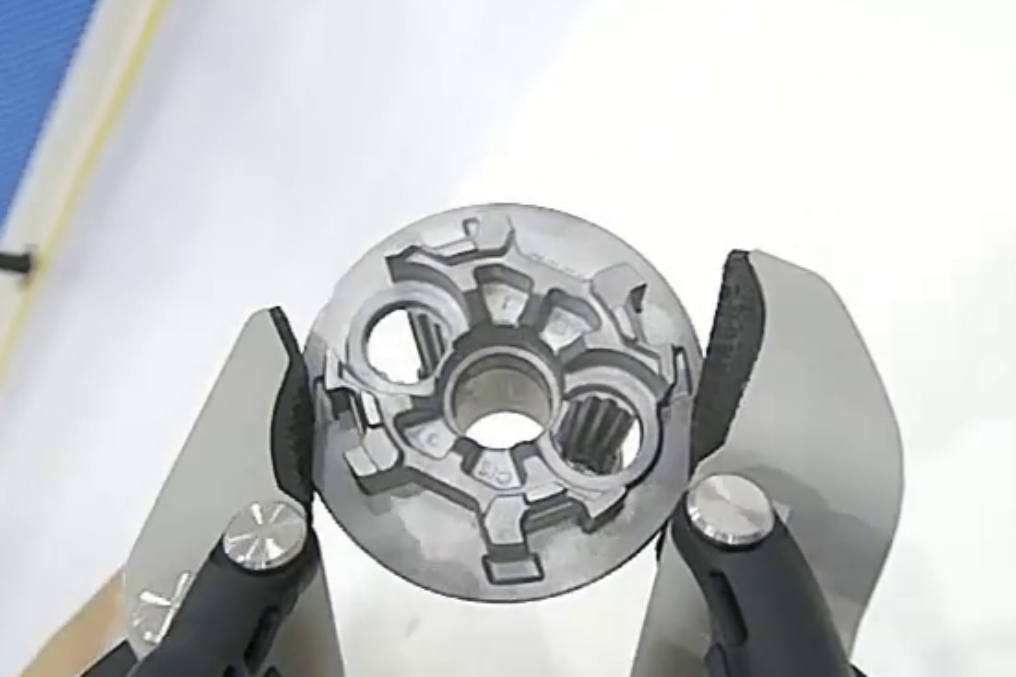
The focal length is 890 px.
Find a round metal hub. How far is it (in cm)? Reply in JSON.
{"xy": [506, 369], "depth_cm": 12.1}
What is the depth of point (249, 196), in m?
2.013
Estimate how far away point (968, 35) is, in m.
0.282
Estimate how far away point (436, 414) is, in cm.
11.8
